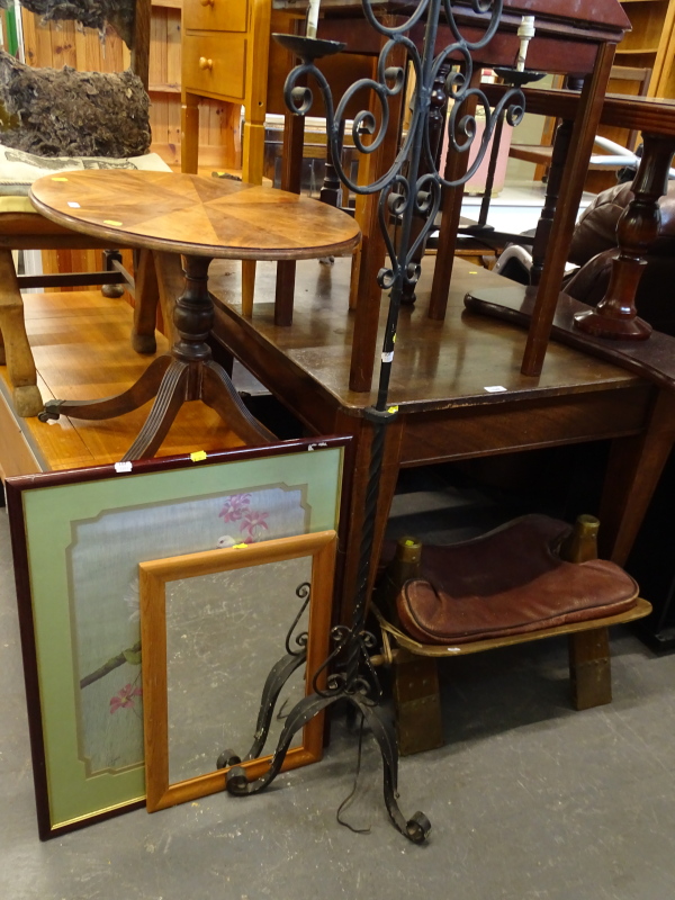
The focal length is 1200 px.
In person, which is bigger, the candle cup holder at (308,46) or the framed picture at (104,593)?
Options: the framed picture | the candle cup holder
the framed picture
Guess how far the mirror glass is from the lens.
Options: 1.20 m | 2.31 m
2.31 m
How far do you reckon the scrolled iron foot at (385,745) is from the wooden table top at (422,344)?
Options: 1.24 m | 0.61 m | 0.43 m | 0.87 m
0.87 m
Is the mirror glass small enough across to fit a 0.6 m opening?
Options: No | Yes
Yes
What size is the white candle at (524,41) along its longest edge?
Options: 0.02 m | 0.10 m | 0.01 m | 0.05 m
0.10 m
